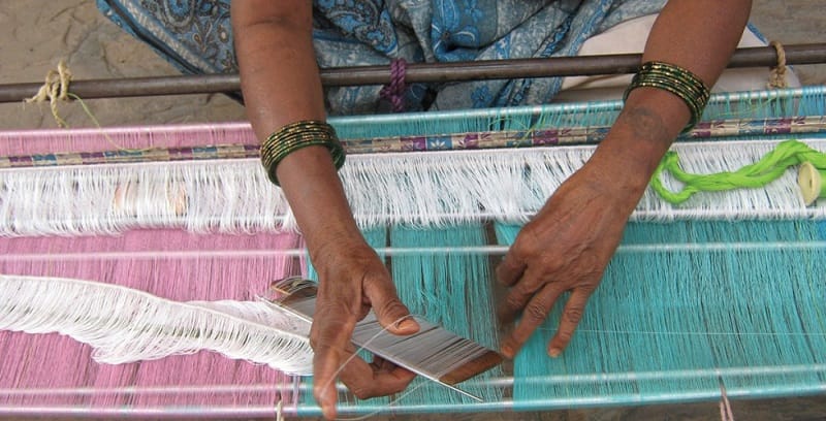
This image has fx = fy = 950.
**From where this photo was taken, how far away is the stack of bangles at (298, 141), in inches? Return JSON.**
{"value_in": 30.2}

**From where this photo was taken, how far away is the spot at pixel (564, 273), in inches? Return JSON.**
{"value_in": 30.1}

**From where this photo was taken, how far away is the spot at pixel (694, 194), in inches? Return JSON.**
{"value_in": 34.0}

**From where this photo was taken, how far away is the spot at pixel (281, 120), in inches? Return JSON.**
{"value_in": 30.7}

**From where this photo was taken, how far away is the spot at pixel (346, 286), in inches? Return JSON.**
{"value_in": 27.7}

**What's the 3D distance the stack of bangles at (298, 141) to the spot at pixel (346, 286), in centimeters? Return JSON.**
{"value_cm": 13.7}

